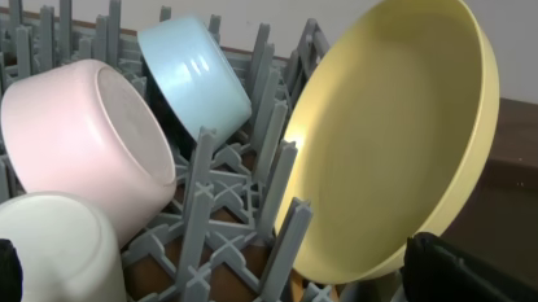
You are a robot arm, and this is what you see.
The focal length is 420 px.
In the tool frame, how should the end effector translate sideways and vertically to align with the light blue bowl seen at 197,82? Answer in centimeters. It's 0.8 centimeters left and 4.5 centimeters down.
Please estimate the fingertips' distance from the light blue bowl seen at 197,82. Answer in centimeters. Estimated at 21.8 centimeters.
